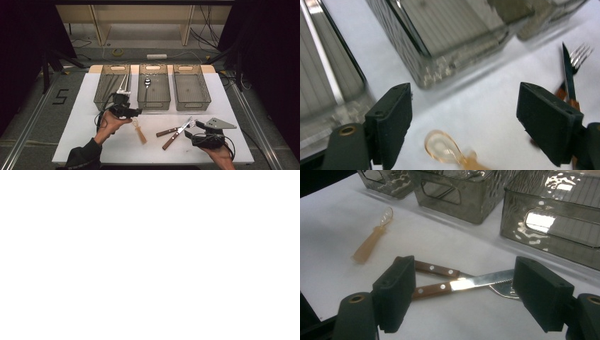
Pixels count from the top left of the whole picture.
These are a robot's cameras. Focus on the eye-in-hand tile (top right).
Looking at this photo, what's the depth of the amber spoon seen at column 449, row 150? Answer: 7.5 inches
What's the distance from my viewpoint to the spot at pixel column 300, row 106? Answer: 6.9 inches
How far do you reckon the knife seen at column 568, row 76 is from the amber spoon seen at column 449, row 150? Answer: 8.5 inches
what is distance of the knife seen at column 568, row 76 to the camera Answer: 10.3 inches
